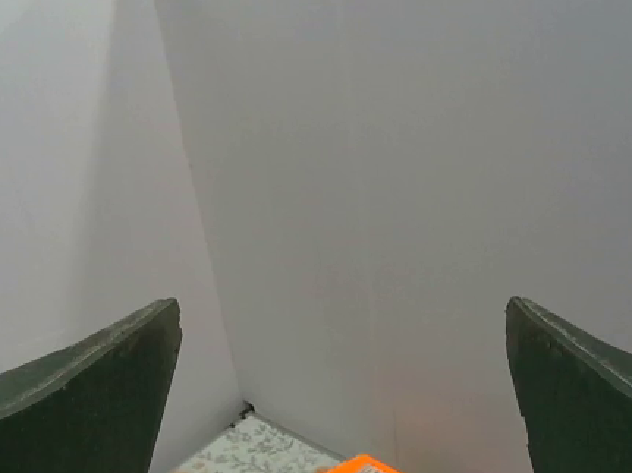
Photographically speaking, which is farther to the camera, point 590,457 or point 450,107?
point 450,107

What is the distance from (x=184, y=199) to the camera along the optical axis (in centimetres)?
107.2

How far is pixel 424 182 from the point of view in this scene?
74.3 cm

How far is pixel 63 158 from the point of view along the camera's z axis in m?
0.900

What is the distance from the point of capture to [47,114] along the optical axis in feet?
2.863

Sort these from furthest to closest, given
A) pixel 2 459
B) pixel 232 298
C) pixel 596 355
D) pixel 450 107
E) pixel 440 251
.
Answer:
pixel 232 298 → pixel 440 251 → pixel 450 107 → pixel 596 355 → pixel 2 459

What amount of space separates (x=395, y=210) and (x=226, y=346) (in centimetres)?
56.3

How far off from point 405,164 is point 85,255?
539 millimetres

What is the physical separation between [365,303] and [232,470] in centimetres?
41.9

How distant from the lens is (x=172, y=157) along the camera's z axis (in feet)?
3.419

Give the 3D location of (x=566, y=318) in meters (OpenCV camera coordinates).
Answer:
(0.297, 0.097, 0.666)

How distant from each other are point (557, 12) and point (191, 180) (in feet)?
2.332

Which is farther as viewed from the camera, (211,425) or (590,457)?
(211,425)

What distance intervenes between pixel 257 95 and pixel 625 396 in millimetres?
862

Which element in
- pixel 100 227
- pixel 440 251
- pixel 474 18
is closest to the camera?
pixel 474 18

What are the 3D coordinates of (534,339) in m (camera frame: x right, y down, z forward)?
(0.047, 0.022, 0.122)

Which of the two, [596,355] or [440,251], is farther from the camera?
[440,251]

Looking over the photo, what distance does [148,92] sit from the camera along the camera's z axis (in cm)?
98.9

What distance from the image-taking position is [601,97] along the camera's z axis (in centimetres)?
56.2

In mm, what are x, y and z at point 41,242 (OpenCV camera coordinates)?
(-415, 9, 892)

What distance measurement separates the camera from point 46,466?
0.086 meters

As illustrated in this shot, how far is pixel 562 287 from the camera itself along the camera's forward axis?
65.8 cm

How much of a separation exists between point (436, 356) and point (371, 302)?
12.7 centimetres
